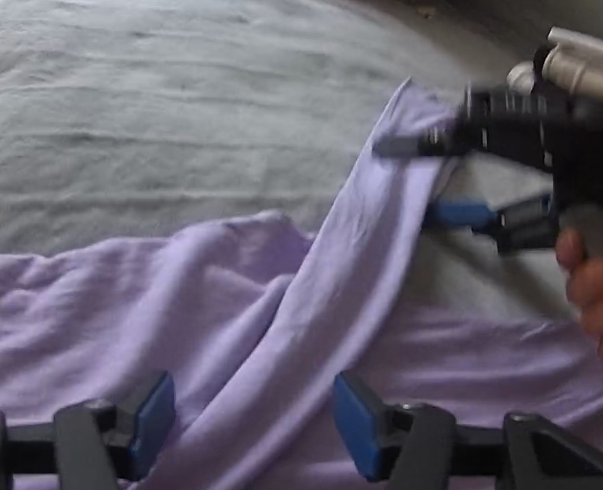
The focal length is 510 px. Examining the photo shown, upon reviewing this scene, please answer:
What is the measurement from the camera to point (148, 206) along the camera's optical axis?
239 millimetres

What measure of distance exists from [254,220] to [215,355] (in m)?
0.09

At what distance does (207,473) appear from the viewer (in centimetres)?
14.6

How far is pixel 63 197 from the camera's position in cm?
22.0

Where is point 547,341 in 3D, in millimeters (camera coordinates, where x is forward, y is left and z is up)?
(276, -147, -55)

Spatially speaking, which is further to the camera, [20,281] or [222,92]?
[222,92]

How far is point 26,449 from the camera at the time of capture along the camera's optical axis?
0.270ft

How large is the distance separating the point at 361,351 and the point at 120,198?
13.2cm

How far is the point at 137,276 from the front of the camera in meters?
0.19

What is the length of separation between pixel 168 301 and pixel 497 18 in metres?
1.04

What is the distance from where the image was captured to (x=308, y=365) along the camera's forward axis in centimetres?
19.0

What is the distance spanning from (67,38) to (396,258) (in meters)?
0.30

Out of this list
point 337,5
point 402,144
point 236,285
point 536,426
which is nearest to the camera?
point 536,426

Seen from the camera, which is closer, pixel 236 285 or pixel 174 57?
pixel 236 285

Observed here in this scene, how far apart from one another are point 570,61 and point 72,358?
61.9cm

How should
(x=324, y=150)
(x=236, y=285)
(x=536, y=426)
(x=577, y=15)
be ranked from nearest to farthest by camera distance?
(x=536, y=426)
(x=236, y=285)
(x=324, y=150)
(x=577, y=15)

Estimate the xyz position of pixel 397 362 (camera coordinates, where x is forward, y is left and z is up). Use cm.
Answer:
(21.5, -4.2, -5.0)

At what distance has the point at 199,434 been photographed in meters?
0.15

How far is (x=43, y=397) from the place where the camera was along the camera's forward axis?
140 millimetres

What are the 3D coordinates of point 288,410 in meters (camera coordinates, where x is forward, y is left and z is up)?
(0.174, 0.004, -0.058)

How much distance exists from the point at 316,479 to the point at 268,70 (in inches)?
14.08

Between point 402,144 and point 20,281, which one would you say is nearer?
point 20,281

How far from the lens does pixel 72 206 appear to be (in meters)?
0.22
